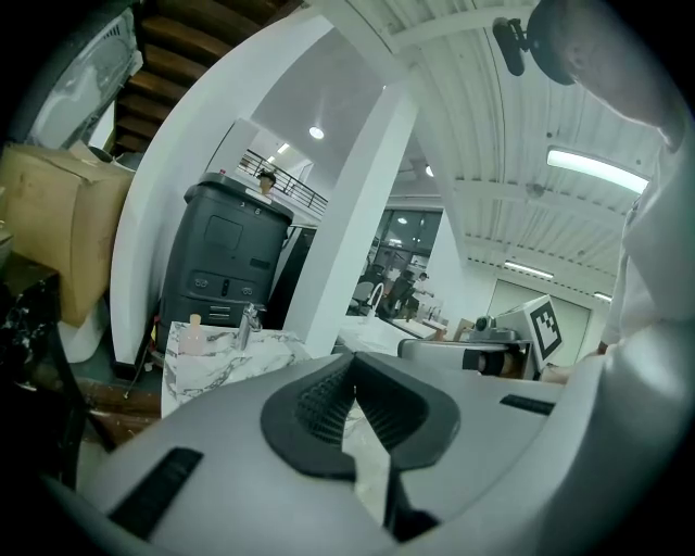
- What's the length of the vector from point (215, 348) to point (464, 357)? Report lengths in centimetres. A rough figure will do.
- 61 centimetres.
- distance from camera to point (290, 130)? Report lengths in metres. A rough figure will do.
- 3.83 metres.
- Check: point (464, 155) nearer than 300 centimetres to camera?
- Yep.
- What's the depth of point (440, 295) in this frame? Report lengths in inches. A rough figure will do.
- 180 inches.
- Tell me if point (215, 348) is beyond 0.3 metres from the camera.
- Yep.
